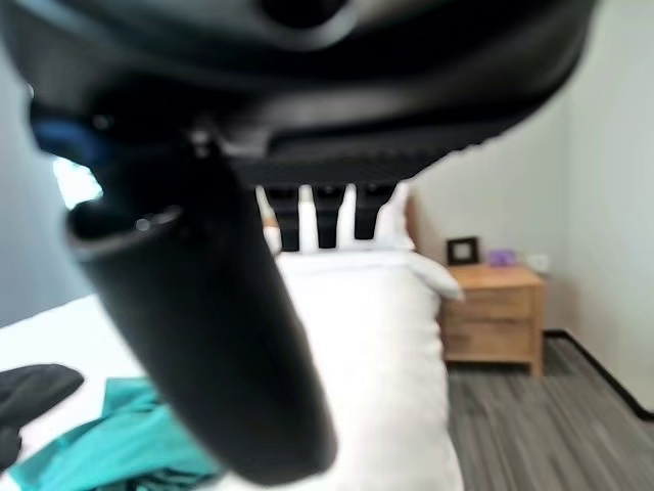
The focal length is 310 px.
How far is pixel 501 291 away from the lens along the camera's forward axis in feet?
4.487

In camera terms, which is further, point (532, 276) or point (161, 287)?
point (532, 276)

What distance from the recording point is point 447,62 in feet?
0.161

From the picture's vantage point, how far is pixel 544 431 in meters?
1.087

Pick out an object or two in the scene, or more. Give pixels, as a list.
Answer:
- small wooden nightstand (496,311)

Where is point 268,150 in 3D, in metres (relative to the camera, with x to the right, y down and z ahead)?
(-0.012, -0.022, 0.063)

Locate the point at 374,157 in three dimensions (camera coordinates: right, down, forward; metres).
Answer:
(0.011, -0.022, 0.068)

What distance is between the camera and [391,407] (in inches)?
15.29

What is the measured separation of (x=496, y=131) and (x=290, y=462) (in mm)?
107

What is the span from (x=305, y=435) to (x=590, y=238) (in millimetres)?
1887

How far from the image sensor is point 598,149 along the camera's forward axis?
1.360m

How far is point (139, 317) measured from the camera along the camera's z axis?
2.58 inches

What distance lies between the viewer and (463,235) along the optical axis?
1.741m

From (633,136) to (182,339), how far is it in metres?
1.697

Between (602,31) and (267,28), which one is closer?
(267,28)

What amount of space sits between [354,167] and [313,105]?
0.071 feet

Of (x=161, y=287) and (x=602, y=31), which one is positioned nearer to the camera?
(x=161, y=287)

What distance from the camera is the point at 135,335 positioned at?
0.067 meters
